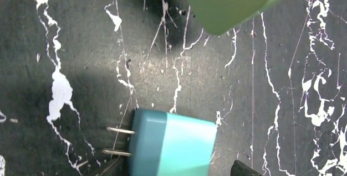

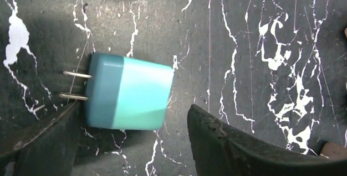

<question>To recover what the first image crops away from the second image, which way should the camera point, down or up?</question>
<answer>Down.</answer>
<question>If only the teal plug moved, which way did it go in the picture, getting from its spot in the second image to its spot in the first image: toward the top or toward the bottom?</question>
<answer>Toward the bottom.</answer>
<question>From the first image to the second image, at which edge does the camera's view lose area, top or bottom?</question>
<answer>Top.</answer>
